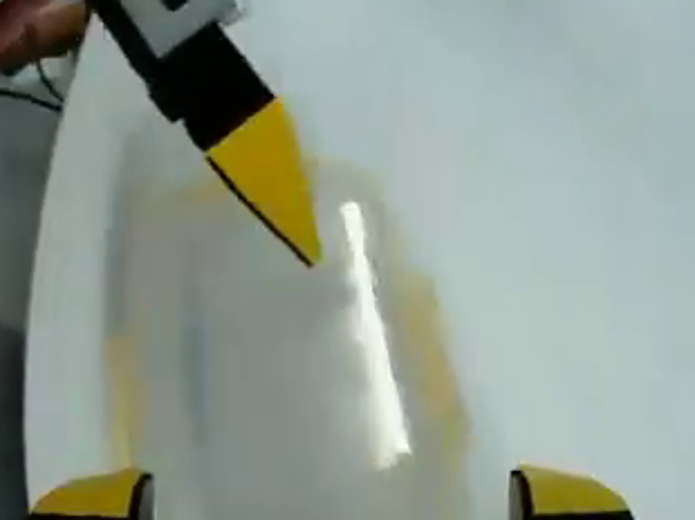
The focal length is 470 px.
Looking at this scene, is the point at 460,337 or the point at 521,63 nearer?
the point at 460,337

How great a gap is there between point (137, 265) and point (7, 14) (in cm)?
17.8

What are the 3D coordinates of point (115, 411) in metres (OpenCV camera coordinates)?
(-0.125, 0.083, 0.227)

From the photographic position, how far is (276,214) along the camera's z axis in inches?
4.42

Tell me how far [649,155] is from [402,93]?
16.6cm

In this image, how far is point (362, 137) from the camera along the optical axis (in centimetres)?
28.2

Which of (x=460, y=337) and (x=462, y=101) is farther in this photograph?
(x=462, y=101)

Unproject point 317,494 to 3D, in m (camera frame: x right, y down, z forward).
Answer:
(-0.013, 0.107, 0.199)

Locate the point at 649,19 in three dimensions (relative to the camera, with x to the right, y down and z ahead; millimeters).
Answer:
(261, -204, 309)

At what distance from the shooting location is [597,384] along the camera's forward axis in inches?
7.94

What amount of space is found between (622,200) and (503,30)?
0.161m

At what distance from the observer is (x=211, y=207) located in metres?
0.275

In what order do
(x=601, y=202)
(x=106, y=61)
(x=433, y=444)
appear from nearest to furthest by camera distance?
(x=433, y=444) < (x=601, y=202) < (x=106, y=61)

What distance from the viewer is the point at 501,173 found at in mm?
259

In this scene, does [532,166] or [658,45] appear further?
[658,45]

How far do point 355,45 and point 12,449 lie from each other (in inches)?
14.40

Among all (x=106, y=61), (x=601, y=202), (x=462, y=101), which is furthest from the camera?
(x=106, y=61)

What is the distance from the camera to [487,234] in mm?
244

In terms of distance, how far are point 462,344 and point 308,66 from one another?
0.718 feet

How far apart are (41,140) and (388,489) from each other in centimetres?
37.1

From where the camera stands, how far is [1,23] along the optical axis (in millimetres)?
110

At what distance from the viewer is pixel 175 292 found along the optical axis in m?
0.253

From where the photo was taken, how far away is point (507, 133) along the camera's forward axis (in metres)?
0.271
